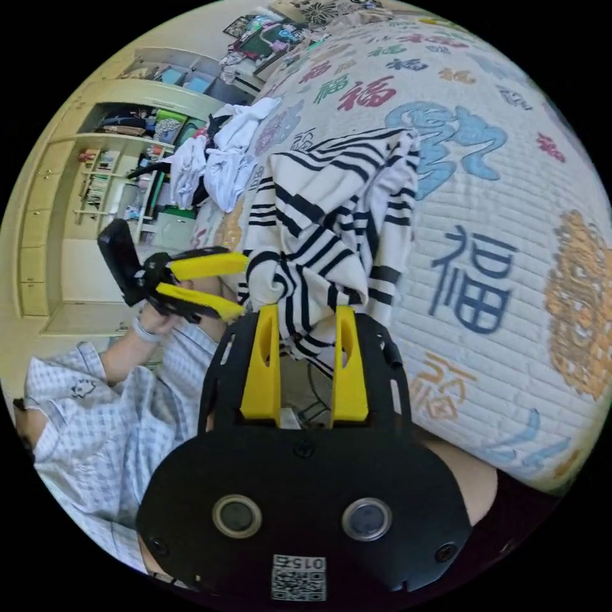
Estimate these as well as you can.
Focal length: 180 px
Quick one: depth of point x=390, y=213?
about 5.6 inches
Need the camera-distance difference: point x=222, y=215 minus point x=393, y=248.
about 11.5 inches
At what distance from the camera does point x=457, y=299 appear?
about 4.6 inches
Need to know the nearer one: point x=165, y=193 or point x=357, y=221.
point x=357, y=221
Need depth of point x=455, y=317 from the camera.
about 4.6 inches
